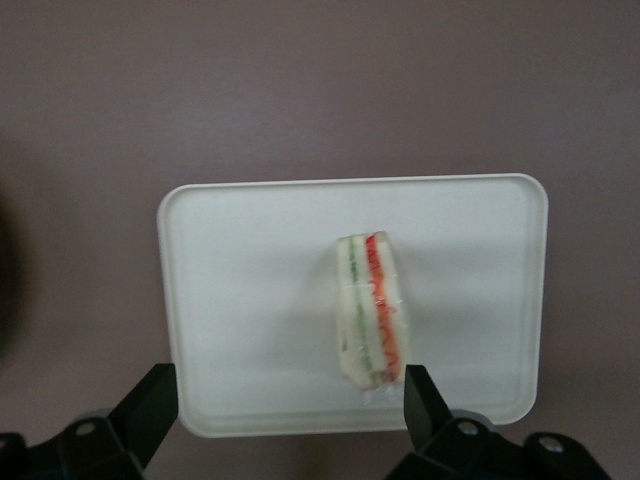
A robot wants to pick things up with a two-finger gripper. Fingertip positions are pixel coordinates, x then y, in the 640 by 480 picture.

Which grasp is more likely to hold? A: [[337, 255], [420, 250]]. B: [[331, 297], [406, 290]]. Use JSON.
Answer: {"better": "B", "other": "slips"}

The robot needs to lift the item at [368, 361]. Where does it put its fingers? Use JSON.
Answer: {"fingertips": [[330, 306], [413, 305]]}

